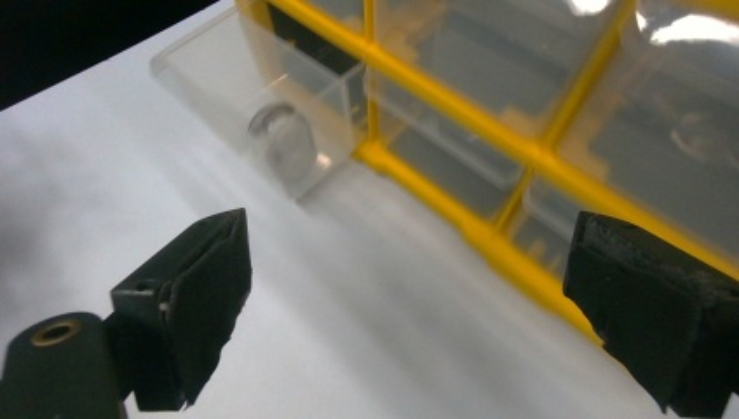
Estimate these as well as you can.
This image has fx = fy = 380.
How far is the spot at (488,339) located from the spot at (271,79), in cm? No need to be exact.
27 centimeters
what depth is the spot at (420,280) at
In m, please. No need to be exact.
0.28 meters
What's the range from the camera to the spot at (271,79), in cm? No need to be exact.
32 centimeters
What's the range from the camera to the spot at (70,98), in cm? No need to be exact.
39 centimeters
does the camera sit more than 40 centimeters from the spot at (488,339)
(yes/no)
No
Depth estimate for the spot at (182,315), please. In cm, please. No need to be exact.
6 centimeters
